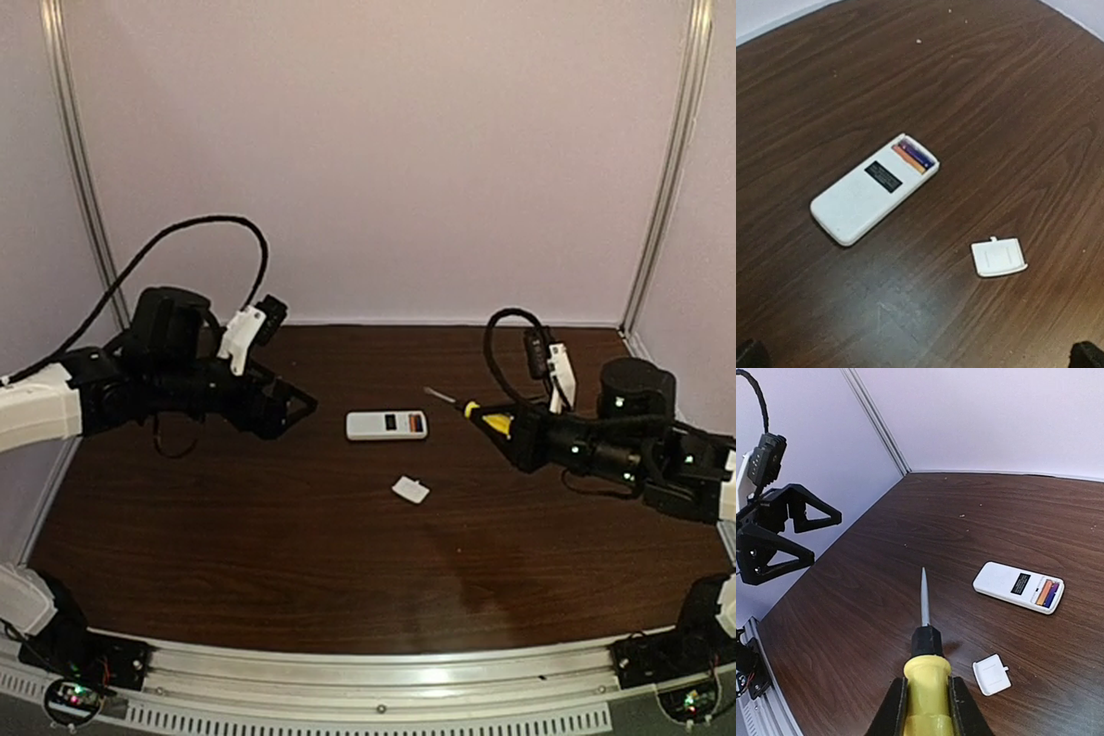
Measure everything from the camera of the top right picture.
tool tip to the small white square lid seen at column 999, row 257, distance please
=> 10.2in
